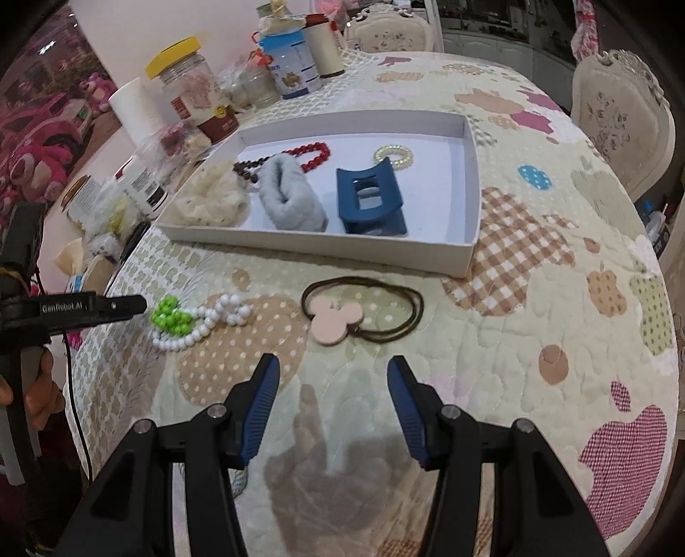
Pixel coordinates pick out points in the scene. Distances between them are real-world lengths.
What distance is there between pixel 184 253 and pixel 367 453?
26.7 centimetres

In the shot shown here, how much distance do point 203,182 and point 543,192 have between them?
36.9 cm

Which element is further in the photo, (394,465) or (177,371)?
(177,371)

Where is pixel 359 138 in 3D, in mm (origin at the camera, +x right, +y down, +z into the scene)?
(36, -191, 282)

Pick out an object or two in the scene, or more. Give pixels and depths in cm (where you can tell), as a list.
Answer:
- pink mouse-shaped hair tie (336, 320)
- white tray (326, 251): 18.9 cm
- grey-blue scrunchie (291, 197): 18.5 cm
- clear coil tie (394, 157)
- paper roll (137, 112)

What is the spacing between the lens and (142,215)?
1.124ft

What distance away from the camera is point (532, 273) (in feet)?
0.486

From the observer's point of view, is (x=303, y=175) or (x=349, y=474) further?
(x=303, y=175)

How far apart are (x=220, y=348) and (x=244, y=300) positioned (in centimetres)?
4.3

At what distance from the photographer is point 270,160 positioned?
0.210 m

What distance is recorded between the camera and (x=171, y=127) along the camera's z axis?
0.346 meters

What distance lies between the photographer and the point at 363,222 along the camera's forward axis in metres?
0.180

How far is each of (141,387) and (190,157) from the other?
1.291ft

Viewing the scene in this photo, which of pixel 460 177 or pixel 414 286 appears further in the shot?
pixel 460 177

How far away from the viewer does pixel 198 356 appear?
0.190 m

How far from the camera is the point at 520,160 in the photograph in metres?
0.206

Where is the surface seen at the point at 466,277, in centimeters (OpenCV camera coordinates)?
(9.3, -1.1, 16.3)

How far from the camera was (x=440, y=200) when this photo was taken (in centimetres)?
20.0
